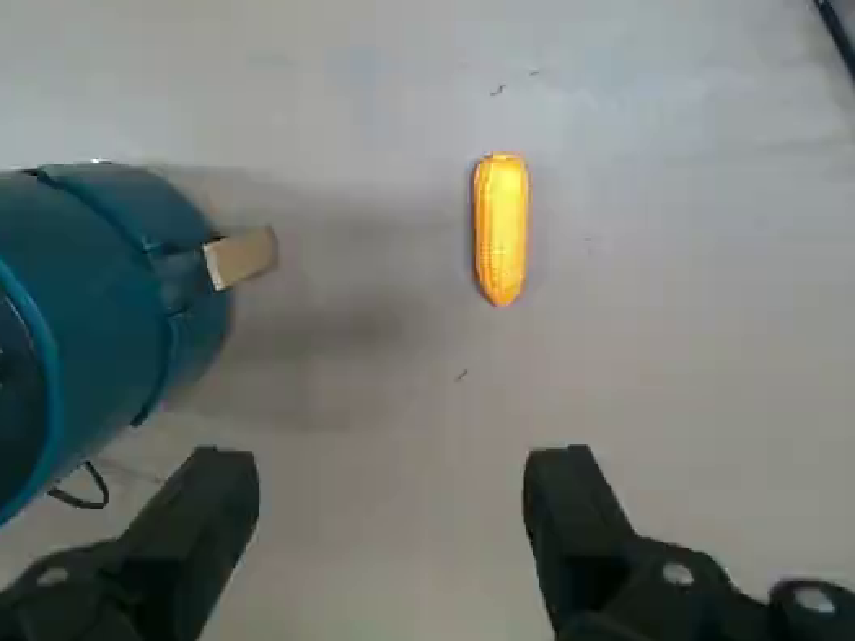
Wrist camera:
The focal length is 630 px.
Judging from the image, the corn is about 14 centimeters long.
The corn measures 4 centimeters across.
